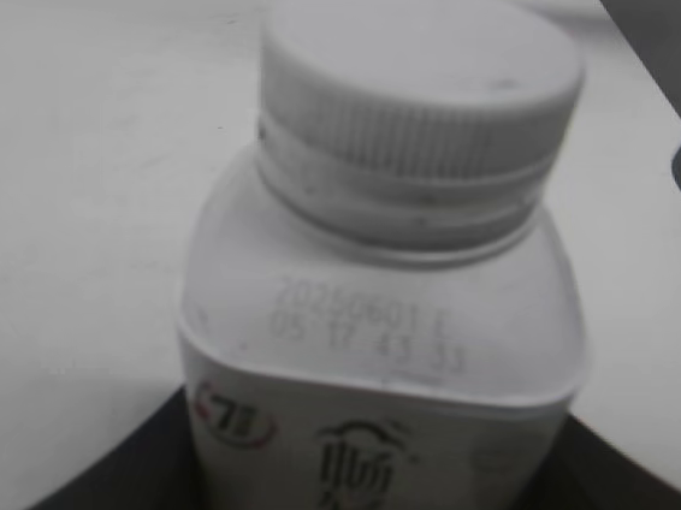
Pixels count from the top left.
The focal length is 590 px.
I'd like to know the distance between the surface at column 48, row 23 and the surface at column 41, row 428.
approx. 244 mm
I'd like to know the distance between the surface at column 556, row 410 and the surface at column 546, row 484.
approx. 15 mm
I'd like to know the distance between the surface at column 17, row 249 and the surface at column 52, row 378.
approx. 55 mm
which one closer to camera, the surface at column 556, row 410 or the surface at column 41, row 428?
the surface at column 556, row 410
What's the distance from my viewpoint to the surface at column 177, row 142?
approx. 242 mm
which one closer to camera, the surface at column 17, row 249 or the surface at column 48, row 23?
the surface at column 17, row 249
